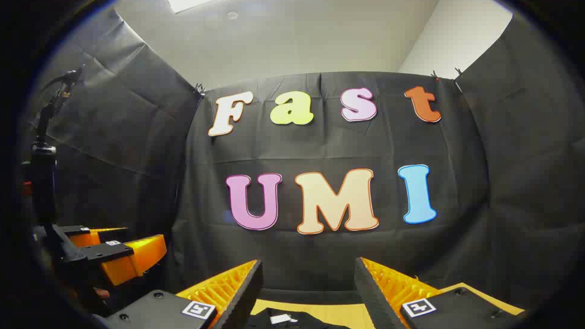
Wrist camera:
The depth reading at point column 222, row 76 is 2.20 meters.
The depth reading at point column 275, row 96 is 1.10 meters.
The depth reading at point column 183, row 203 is 0.93 meters.
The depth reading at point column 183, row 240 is 0.81 meters.
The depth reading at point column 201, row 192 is 0.94 meters.
